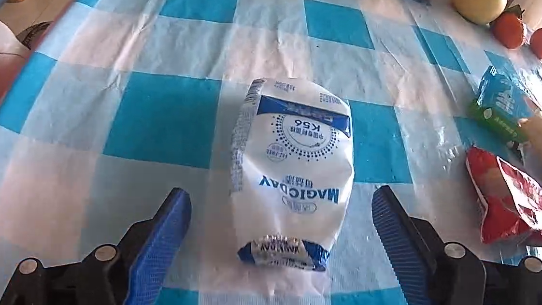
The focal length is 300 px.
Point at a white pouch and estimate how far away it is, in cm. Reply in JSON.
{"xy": [292, 172], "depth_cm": 11.5}
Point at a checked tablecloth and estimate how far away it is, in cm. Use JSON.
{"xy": [185, 21], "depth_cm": 19.4}
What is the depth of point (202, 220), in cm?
12.0
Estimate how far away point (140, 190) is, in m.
0.12
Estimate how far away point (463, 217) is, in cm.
14.9
